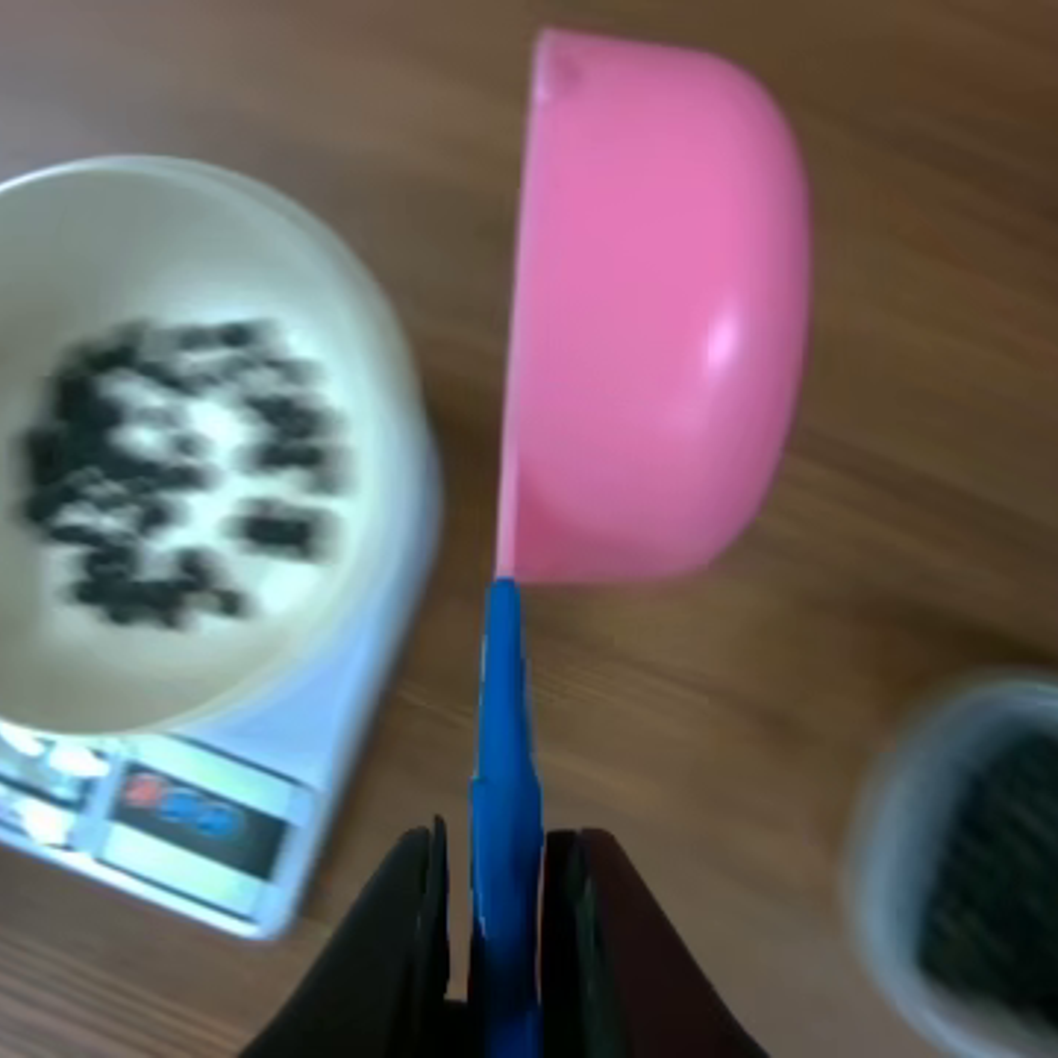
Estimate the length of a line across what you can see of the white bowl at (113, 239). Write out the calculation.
True size ≈ 16.6 cm
Edges: (113, 160), (113, 733)
Size in the image = 733 - 160 = 573 px
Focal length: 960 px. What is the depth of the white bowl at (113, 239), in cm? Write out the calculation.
Depth = focal length × true size / size in the image = 960 × 16.6 / 573 = 27.8 cm
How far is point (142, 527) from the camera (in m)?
0.32
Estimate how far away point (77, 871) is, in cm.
34.2
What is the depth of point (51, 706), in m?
0.27
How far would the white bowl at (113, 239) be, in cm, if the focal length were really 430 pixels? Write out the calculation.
Depth = focal length × true size / size in the image = 430 × 16.6 / 573 = 12.5 cm
